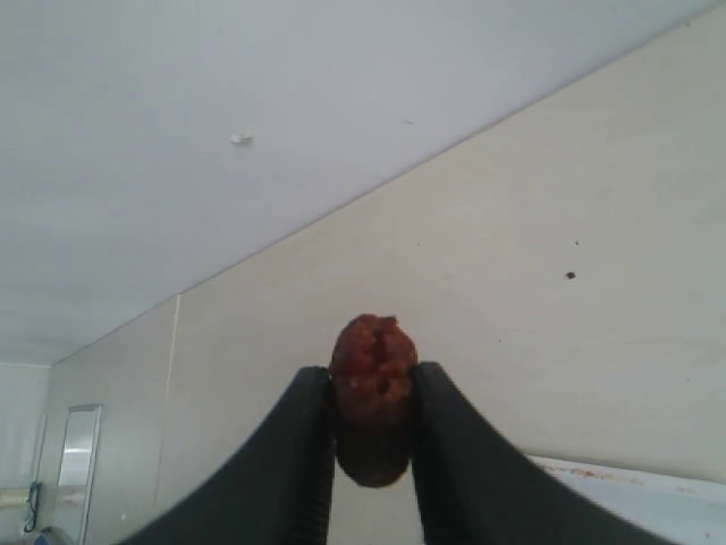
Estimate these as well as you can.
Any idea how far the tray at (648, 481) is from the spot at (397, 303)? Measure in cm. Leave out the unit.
20.9
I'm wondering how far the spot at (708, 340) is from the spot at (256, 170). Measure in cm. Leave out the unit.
32.4
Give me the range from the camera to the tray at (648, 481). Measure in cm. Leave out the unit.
24.7
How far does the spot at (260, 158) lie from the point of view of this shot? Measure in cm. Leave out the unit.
42.4
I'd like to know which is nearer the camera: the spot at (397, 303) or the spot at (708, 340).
spot at (708, 340)
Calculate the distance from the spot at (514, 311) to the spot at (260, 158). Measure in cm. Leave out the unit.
21.9
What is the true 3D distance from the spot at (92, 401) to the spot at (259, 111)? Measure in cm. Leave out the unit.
101.9
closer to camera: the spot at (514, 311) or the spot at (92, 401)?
spot at (514, 311)
